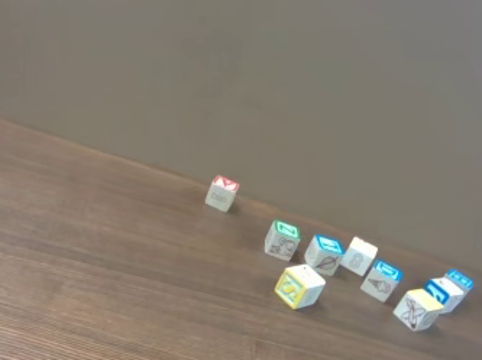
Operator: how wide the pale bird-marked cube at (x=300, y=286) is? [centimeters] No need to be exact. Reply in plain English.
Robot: Side to side, the width of the pale bird-marked cube at (x=300, y=286) is about 4 centimeters.
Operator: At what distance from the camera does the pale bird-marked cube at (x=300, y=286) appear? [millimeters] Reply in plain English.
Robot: Seen from the camera, the pale bird-marked cube at (x=300, y=286) lies at a depth of 436 millimeters.
